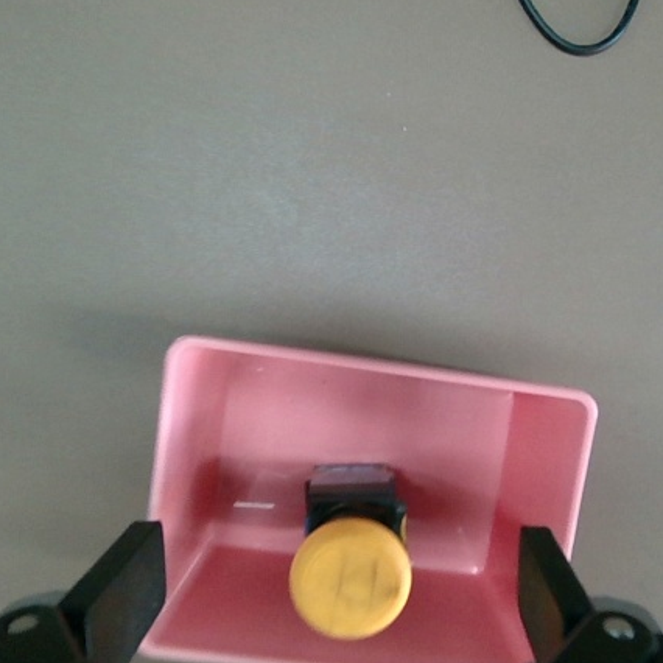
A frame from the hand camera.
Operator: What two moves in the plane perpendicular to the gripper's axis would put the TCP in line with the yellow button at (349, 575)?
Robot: The gripper should go 0.1 centimetres to the left and 2.4 centimetres down.
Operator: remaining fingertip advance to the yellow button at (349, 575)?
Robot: 2.5 centimetres or so.
